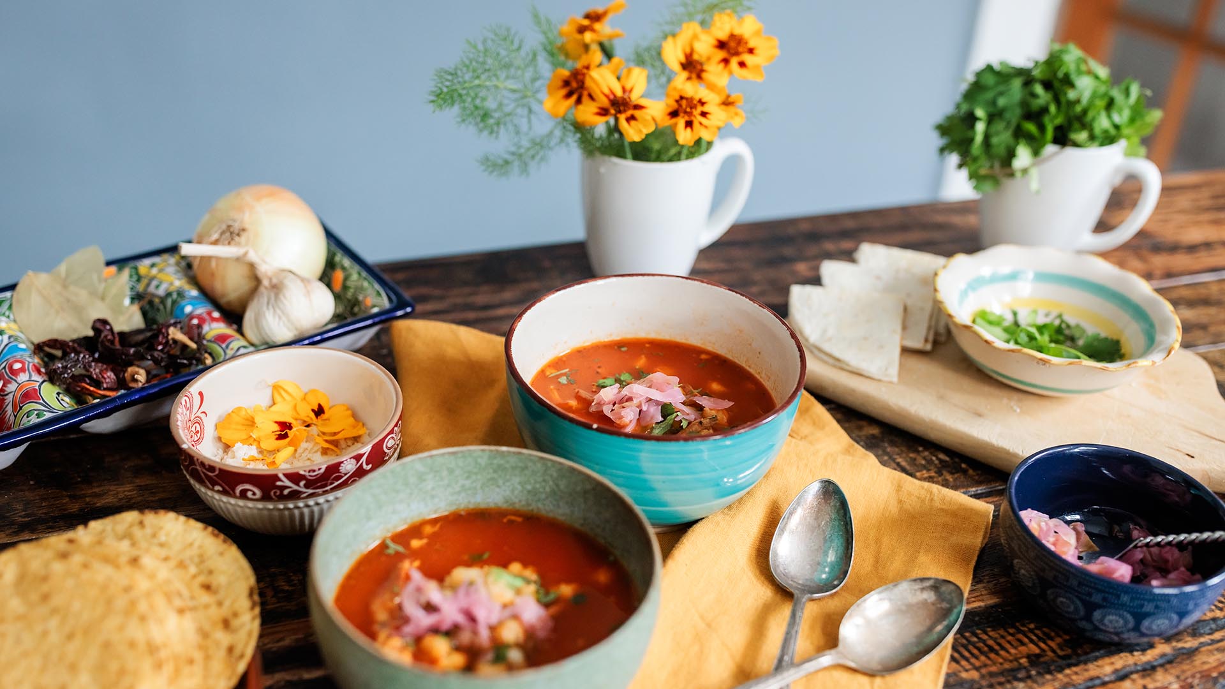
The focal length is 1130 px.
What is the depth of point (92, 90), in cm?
109.0
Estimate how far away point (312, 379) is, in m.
0.589
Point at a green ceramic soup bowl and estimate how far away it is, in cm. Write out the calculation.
Pixel: (482, 490)
Edge pixels: (310, 559), (658, 557)
Size in the image = √((658 - 310)² + (559 - 557)²) = 348 px
Real size ≈ 14.7 cm
Depth = focal length · real size / size in the image = 1130 · 14.7 / 348 = 47.7 cm
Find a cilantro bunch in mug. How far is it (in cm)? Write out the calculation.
Pixel: (1041, 117)
Edge pixels: (941, 136), (1149, 92)
Size in the image = √((1149 - 941)² + (136 - 92)²) = 213 px
Real size ≈ 15.0 cm
Depth = focal length · real size / size in the image = 1130 · 15.0 / 213 = 79.6 cm
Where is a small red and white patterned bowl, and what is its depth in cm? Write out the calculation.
Pixel: (283, 485)
Edge pixels: (183, 467), (400, 396)
Size in the image = √((400 - 183)² + (467 - 396)²) = 228 px
Real size ≈ 11.0 cm
Depth = focal length · real size / size in the image = 1130 · 11.0 / 228 = 54.5 cm
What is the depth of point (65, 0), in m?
1.036
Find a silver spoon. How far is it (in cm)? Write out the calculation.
Pixel: (811, 552)
Edge pixels: (781, 667), (826, 478)
Size in the image = √((826 - 781)² + (667 - 478)²) = 194 px
Real size ≈ 9.3 cm
Depth = focal length · real size / size in the image = 1130 · 9.3 / 194 = 54.2 cm
